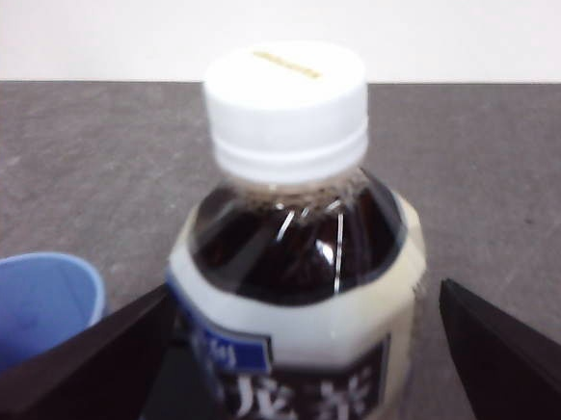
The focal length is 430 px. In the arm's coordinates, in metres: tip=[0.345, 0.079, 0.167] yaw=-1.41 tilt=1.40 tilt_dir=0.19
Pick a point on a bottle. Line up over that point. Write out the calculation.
Bottle: pixel (291, 241)
Going straight down, the gripper lands at: (310, 295)
Error right in the picture ≈ 0.000 m
Error up in the picture ≈ -0.023 m (as if seen from straight overhead; perspective puts the point's pixel above the landing spot)
Picture right, in the arm's axes = (cos(yaw), sin(yaw)) = (cos(-1.41), sin(-1.41)) = (0.160, -0.987)
Picture up, in the arm's axes = (-sin(yaw), cos(yaw)) = (0.987, 0.160)
Move = error right × picture right + error up × picture up = 0.000 × (0.160, -0.987) + (-0.023) × (0.987, 0.160) = (-0.023, -0.004) m
Goal = tip + move = (0.345, 0.079) + (-0.023, -0.004) = (0.322, 0.075) m
Length of the move = √((-0.023)² + (-0.004)²) = 0.023 m
Lined up before the move (within 0.02 m)? 0.023 ≥ 0.02, so no
